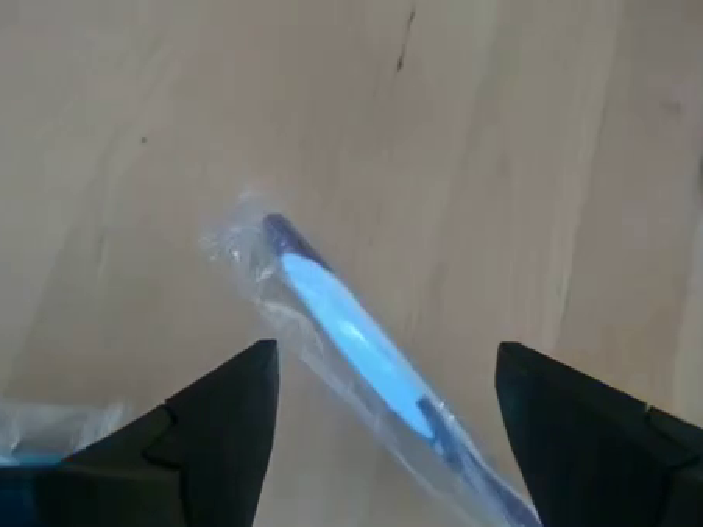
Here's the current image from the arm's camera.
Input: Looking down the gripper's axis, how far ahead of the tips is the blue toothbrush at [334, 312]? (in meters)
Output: ~0.024 meters
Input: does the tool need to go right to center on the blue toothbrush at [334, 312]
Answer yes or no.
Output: no
